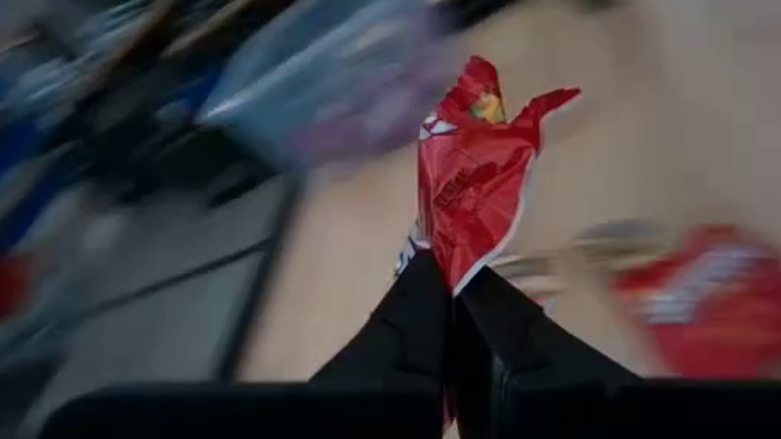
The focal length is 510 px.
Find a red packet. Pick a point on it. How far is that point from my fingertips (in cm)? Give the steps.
Where the fingertips would meet: at (432, 272), depth ≈ 11.0 cm
Red packet: at (723, 303), depth ≈ 25.2 cm
Ahead = object depth - fingertip depth = 25.2 - 11.0 = 14.2 cm
Right of the fingertips ≈ 16.0 cm
Down from the fingertips ≈ 4.1 cm
Total distance = √(ahead² + right² + down²) = √(14.2² + 16.0² + 4.1²) = 21.8 cm
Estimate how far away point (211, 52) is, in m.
3.277
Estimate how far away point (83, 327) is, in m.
3.338
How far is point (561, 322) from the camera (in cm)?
30.2
